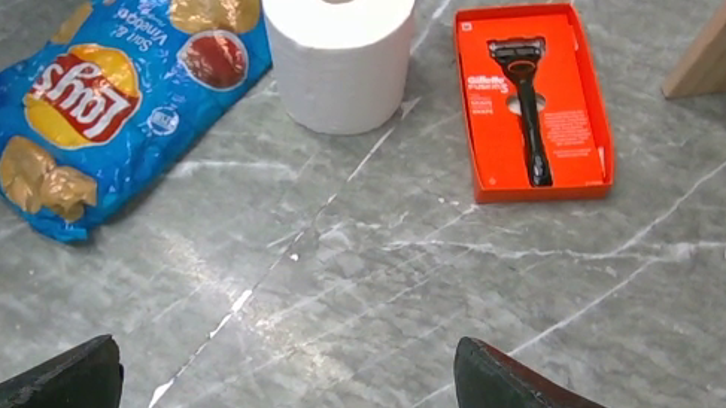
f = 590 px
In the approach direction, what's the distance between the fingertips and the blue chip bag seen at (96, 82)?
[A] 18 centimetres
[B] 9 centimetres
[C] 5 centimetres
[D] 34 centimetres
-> [D] 34 centimetres
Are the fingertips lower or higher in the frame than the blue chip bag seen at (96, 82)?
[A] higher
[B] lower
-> [B] lower
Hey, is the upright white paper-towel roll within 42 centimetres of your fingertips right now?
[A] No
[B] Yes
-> [B] Yes
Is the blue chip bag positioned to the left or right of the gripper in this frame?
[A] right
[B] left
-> [B] left
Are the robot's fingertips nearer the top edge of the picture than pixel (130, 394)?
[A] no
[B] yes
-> [B] yes
